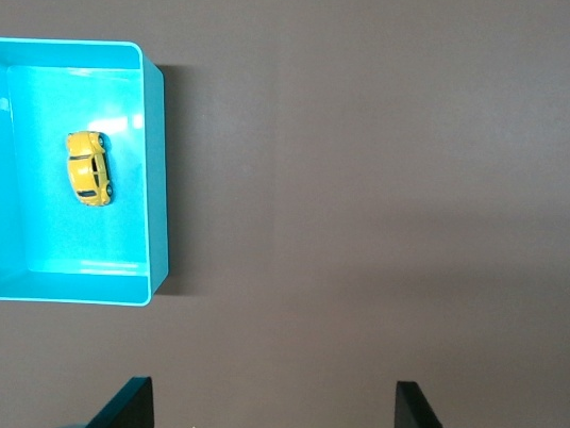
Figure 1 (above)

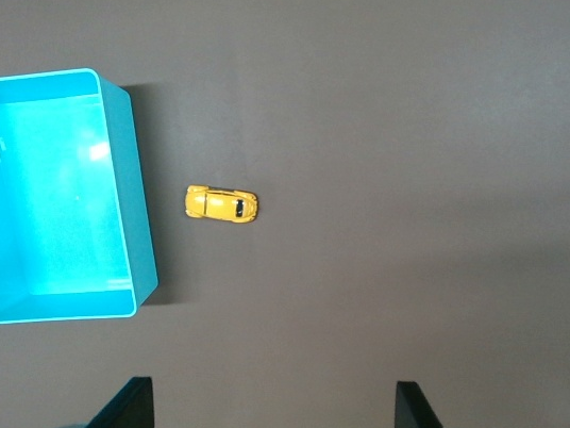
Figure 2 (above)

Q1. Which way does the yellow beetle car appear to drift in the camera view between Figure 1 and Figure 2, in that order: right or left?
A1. right

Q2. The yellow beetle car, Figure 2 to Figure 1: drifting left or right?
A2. left

